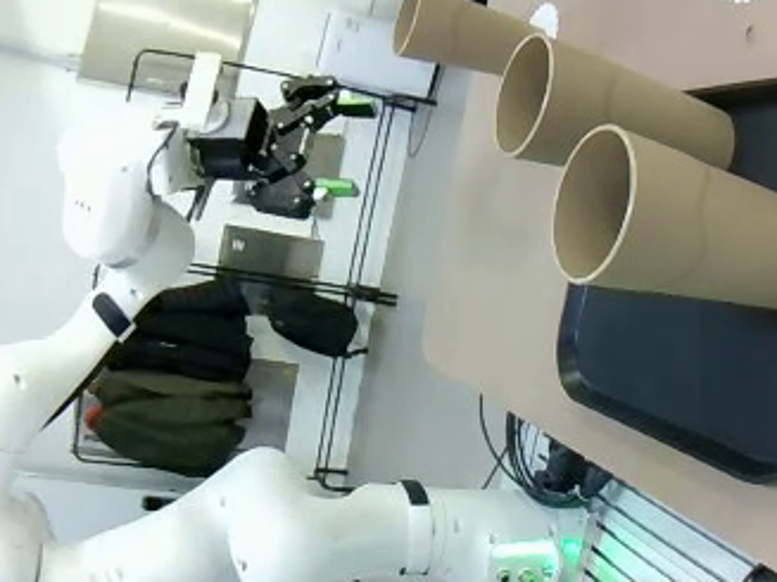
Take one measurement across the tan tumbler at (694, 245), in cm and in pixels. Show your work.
Physical span ~ 7.3 cm
Endpoints: (687, 295), (707, 163)
Span in pixels = sqrt((707 - 687)**2 + (295 - 163)**2) = 134 px
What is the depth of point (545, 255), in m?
0.857
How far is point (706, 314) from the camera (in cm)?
60.3
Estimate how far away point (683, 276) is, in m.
0.449
